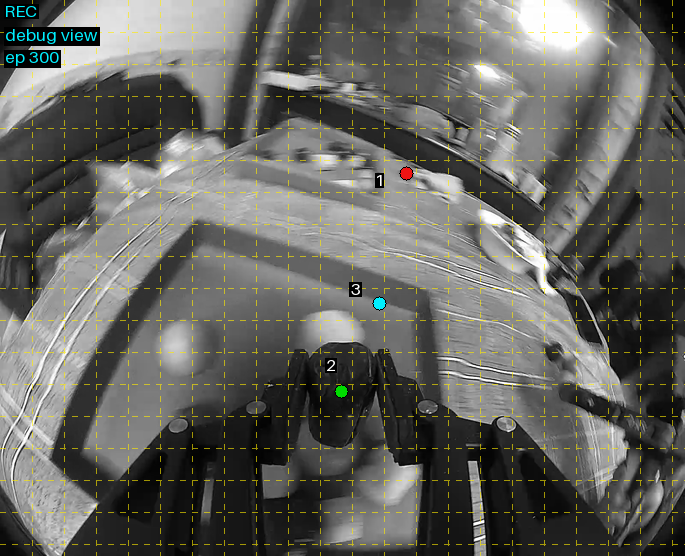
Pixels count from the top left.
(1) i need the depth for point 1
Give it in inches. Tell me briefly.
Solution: I'd estimate 22.4 in.
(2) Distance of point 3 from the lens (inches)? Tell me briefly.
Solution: 9.9 in from the camera.
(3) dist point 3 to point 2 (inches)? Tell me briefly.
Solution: About 6.5 in.
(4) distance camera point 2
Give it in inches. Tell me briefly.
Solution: 3.6 in, roughly.
